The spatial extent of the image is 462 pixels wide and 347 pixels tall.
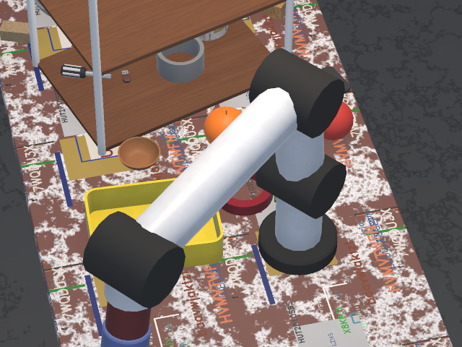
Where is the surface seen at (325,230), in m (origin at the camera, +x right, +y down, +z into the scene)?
(0.168, 0.102, 3.496)

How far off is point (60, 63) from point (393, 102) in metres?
1.295

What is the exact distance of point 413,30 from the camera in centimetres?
505.0

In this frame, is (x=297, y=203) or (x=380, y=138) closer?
(x=297, y=203)

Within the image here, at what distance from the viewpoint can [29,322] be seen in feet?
14.467

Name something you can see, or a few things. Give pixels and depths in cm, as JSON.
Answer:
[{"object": "box", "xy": [15, 32], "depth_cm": 384.2}]

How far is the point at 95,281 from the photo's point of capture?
11.353 feet

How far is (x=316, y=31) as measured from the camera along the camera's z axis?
388.8cm

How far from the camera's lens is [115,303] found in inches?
119.15

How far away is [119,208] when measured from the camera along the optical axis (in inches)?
140.57

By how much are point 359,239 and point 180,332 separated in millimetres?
381

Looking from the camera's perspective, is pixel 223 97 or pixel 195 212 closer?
pixel 195 212

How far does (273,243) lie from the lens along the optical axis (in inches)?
136.81

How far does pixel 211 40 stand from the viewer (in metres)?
3.856

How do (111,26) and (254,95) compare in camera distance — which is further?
(111,26)

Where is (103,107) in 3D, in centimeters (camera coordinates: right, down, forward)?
(-24.1, -12.5, 373.3)

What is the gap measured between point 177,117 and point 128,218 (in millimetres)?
724

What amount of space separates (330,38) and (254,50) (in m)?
0.156
